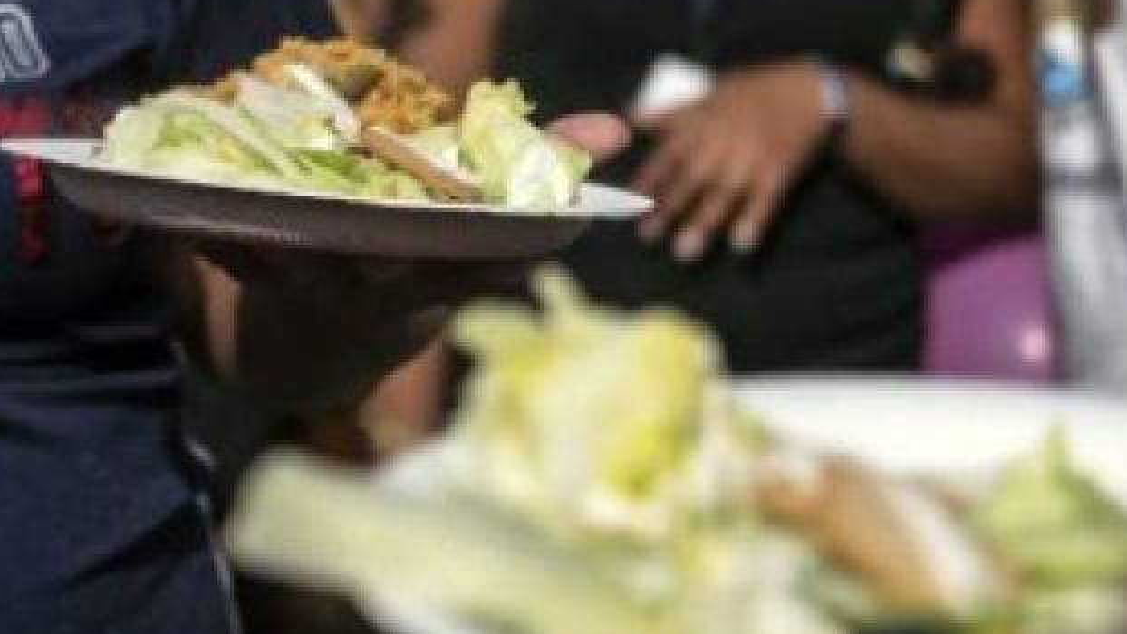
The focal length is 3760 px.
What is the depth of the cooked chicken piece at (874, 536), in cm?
164.1
